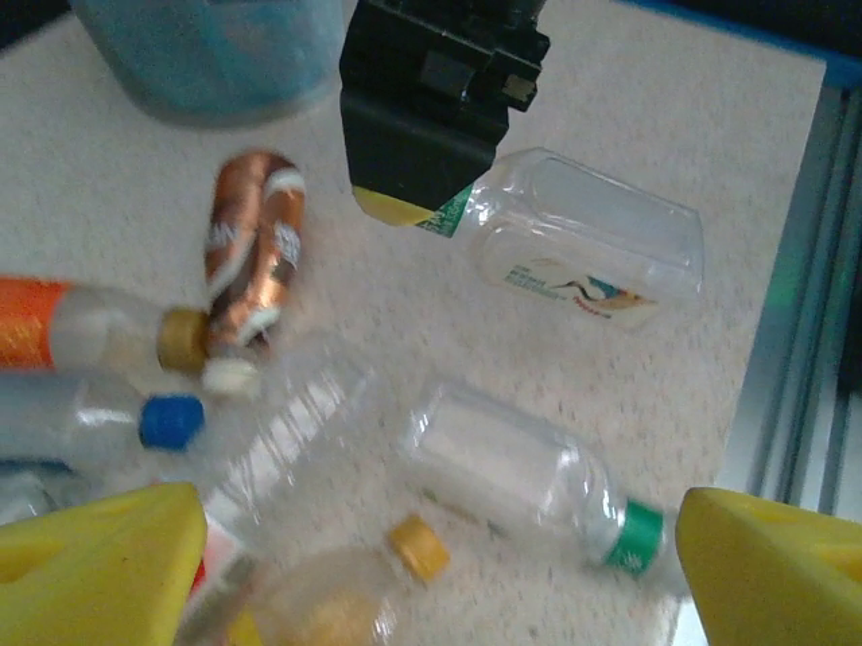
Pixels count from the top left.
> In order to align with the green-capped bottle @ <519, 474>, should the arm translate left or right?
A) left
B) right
B
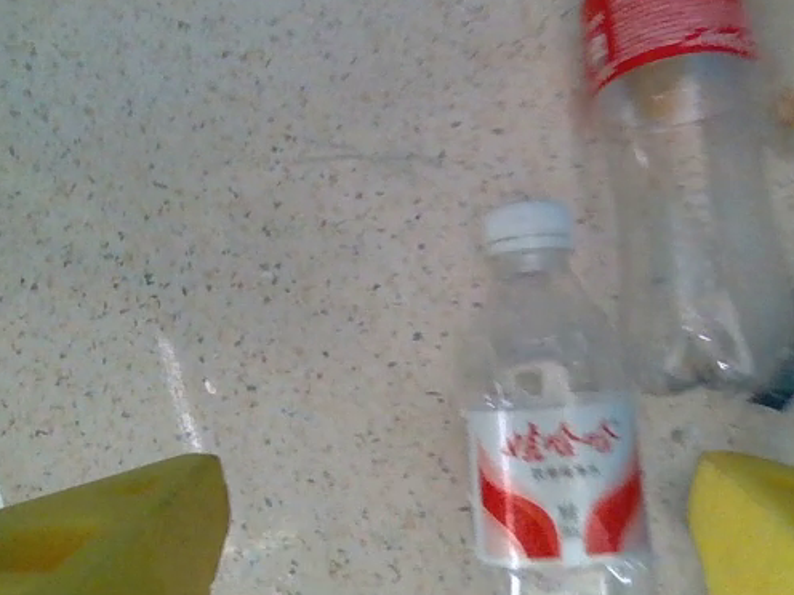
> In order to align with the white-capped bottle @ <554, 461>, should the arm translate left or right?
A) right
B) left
A
